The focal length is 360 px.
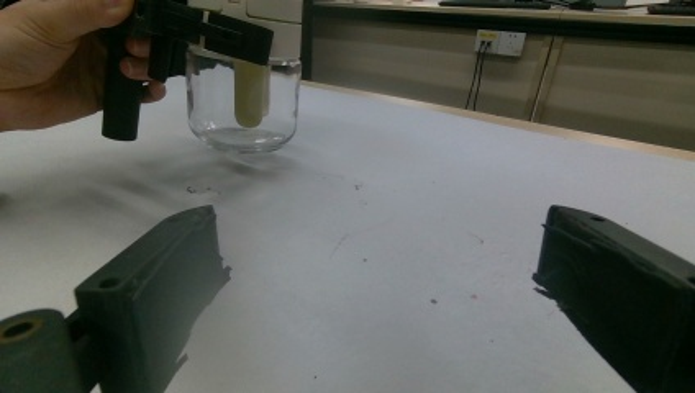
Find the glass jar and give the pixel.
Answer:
[240, 102]

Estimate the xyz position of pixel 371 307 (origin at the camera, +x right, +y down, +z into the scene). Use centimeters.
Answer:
(1.2, 5.6, 18.0)

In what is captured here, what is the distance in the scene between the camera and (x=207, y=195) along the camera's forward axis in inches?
10.73

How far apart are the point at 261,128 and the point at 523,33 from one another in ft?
4.313

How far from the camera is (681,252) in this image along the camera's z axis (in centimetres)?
21.6

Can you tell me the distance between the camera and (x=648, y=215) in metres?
0.253

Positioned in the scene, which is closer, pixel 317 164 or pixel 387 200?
pixel 387 200

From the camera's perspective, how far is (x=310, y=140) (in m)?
0.366

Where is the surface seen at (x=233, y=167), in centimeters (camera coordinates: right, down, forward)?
(-9.9, -2.5, 31.3)

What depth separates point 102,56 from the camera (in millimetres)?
258

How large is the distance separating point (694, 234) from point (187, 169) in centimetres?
37.8

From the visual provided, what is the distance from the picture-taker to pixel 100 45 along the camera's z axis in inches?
10.00

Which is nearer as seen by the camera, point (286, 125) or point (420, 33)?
point (286, 125)

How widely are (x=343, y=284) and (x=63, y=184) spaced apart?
0.827 feet

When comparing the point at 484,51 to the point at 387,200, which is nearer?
the point at 387,200

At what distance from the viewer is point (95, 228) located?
235 millimetres

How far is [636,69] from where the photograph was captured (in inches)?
45.78

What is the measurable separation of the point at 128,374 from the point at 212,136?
0.797 ft
